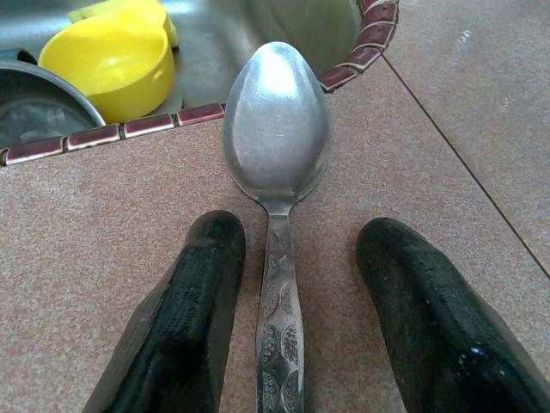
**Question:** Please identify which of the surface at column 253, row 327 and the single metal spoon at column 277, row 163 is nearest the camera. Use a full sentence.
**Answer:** Comparing how far the surface at column 253, row 327 and the single metal spoon at column 277, row 163 are from the camera, the nearer is the surface at column 253, row 327.

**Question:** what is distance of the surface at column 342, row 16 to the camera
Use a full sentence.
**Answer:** The camera is separated from the surface at column 342, row 16 by 8.3 inches.

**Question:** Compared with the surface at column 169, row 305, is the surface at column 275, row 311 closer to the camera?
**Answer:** No

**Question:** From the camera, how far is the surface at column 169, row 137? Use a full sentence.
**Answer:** Along the camera's viewing axis, the surface at column 169, row 137 is 4.9 inches out.

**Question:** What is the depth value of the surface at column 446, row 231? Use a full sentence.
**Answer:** The photo places the surface at column 446, row 231 at a depth of 4.4 inches.

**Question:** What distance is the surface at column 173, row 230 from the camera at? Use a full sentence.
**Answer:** The surface at column 173, row 230 appears at a camera distance of 4.2 inches.

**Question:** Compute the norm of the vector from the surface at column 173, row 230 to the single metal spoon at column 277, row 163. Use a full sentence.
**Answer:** The distance from the surface at column 173, row 230 to the single metal spoon at column 277, row 163 is 1.6 inches.

